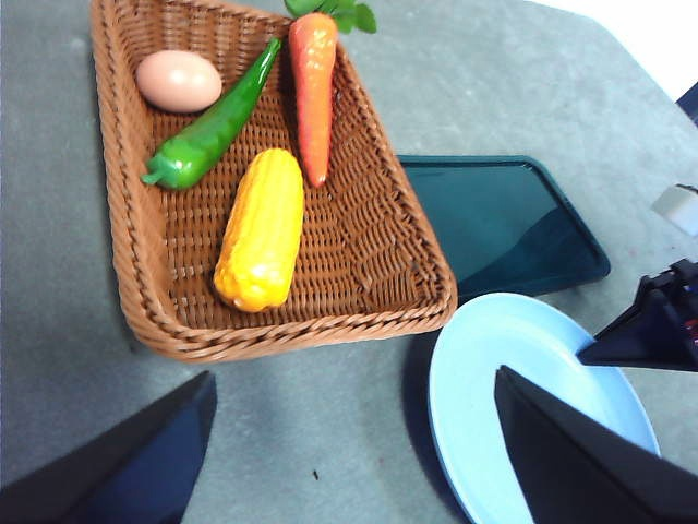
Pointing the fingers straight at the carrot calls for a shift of 36mm left and 60mm up.
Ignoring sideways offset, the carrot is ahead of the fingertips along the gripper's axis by 318mm.
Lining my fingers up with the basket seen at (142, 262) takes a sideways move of 107mm left.
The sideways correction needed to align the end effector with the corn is 57mm left.
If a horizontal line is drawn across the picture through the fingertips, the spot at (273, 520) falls below it.
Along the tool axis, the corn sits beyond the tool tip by 179mm.
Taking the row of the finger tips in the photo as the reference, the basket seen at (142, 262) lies above it.
